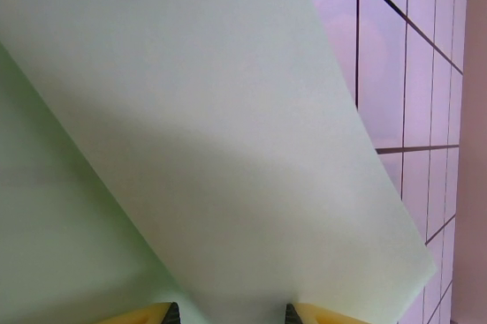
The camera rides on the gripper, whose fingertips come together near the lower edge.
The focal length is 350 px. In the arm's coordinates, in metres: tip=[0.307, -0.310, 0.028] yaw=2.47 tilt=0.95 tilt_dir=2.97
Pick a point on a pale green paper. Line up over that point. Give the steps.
Pale green paper: pixel (47, 259)
Where the gripper would land: (225, 316)
Error right in the picture ≈ -0.038 m
Error up in the picture ≈ 0.021 m
Picture right, in the arm's axes = (cos(yaw), sin(yaw)) = (cos(2.47), sin(2.47)) = (-0.783, 0.622)
Picture up, in the arm's axes = (-sin(yaw), cos(yaw)) = (-0.622, -0.783)
Move = error right × picture right + error up × picture up = -0.038 × (-0.783, 0.622) + 0.021 × (-0.622, -0.783) = (0.017, -0.040) m
Goal = tip + move = (0.307, -0.310) + (0.017, -0.040) = (0.324, -0.350) m
Distance to move = √(0.017² + (-0.040)²) = 0.043 m
Lined up before moving (within 0.02 m)? 0.043 ≥ 0.02, so no
